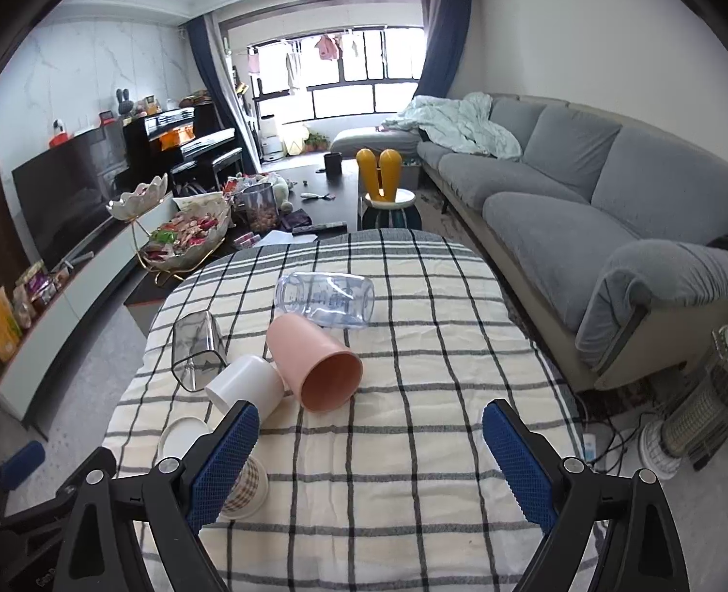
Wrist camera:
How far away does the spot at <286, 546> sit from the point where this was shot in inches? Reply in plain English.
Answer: The spot at <286, 546> sits 6.9 inches from the camera.
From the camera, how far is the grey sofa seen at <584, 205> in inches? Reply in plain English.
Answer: The distance between the lens and the grey sofa seen at <584, 205> is 38.2 inches.
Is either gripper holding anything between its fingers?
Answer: No, nothing is being held
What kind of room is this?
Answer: It is a living room with a sofa, a television and a large window.
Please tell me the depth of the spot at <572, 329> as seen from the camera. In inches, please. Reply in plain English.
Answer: The spot at <572, 329> is at a depth of 22.9 inches.
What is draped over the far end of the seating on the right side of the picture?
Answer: A pale green blanket or quilt
